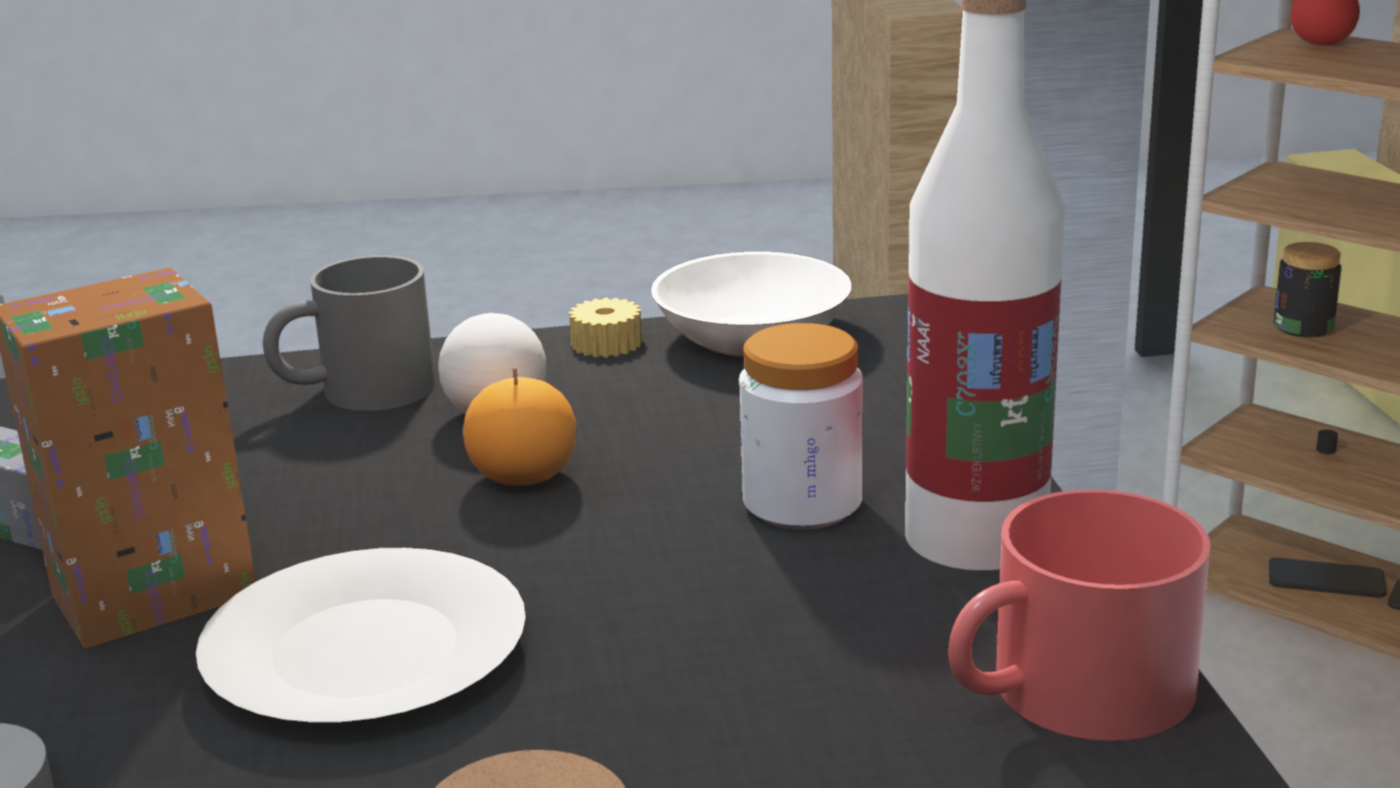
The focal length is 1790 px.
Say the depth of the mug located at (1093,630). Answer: Somewhere near 767 mm.
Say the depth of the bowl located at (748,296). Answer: Somewhere near 1259 mm.
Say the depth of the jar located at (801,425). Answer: Somewhere near 941 mm.
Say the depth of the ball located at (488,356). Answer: Somewhere near 1075 mm.
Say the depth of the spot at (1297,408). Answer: Somewhere near 3049 mm.
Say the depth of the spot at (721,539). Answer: Somewhere near 967 mm.
